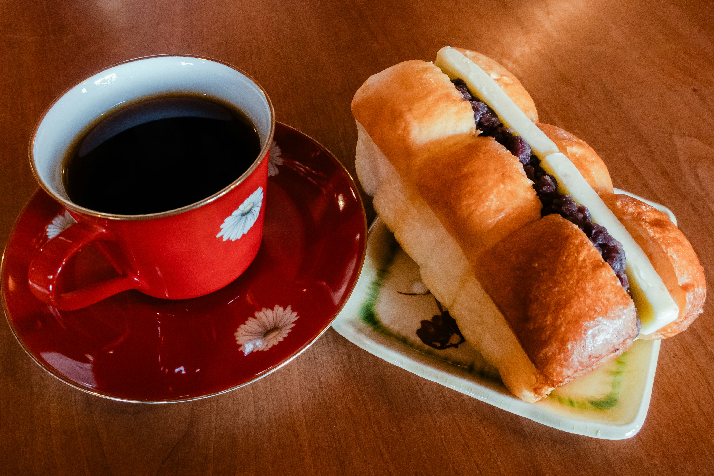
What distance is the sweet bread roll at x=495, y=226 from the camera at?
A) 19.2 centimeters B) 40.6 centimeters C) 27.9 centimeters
A
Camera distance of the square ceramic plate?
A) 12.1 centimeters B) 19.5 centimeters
B
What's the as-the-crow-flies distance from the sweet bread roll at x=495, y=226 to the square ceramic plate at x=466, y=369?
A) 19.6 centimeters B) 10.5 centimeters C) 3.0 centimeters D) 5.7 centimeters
D
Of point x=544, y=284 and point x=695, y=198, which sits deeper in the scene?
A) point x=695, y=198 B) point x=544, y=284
A
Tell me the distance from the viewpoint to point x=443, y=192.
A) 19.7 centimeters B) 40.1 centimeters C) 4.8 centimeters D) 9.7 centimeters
A
